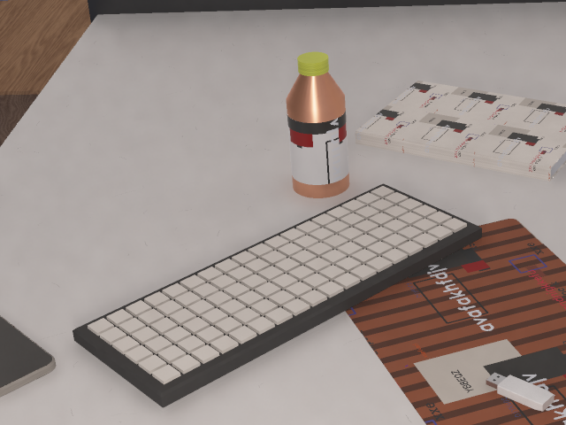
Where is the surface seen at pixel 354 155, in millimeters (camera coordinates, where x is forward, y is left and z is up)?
(1334, -75, 60)

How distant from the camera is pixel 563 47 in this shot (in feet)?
5.11

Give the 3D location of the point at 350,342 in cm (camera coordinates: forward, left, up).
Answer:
(103.0, -5.5, -10.6)

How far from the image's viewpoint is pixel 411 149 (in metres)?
1.32

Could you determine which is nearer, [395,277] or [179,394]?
[179,394]

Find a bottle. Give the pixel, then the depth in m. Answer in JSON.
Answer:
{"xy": [317, 130], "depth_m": 1.219}

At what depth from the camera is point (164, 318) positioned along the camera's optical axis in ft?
3.44

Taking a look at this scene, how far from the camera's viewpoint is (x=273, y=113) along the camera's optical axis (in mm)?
1445

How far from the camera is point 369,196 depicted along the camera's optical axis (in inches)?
47.77

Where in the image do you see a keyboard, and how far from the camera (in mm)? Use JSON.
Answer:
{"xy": [271, 292], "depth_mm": 1073}

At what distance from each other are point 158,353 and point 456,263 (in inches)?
11.37

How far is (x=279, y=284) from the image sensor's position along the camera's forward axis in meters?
1.08

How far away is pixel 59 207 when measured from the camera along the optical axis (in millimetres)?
1278

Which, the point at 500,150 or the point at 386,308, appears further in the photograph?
the point at 500,150

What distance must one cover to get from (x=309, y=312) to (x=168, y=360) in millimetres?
128

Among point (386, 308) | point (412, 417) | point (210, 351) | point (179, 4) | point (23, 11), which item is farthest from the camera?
point (23, 11)

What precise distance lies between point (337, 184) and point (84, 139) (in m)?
0.33

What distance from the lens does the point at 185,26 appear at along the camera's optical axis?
5.661 ft

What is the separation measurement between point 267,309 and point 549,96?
1.768 feet
